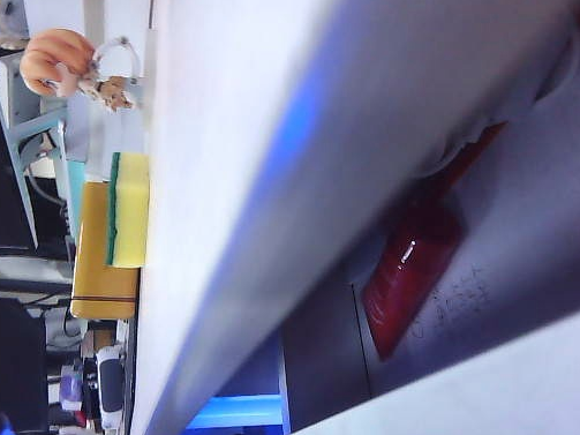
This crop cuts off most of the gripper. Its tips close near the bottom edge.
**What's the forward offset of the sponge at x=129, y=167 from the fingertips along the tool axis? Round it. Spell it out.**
Thirty-five centimetres

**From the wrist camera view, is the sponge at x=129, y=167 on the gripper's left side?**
Yes

